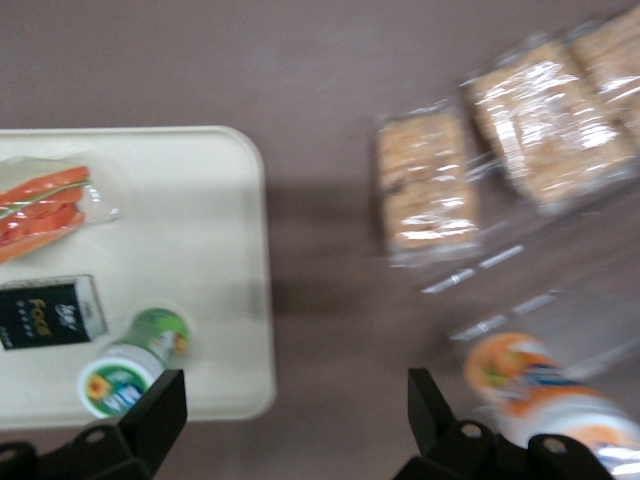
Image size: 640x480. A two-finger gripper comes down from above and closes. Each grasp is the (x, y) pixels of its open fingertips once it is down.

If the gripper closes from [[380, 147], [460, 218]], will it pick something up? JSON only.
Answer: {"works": false, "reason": "finger_hits_object"}

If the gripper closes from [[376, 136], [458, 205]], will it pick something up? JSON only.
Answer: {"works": false, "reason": "finger_hits_object"}

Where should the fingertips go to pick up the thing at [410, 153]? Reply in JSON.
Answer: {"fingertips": [[366, 187], [476, 180]]}

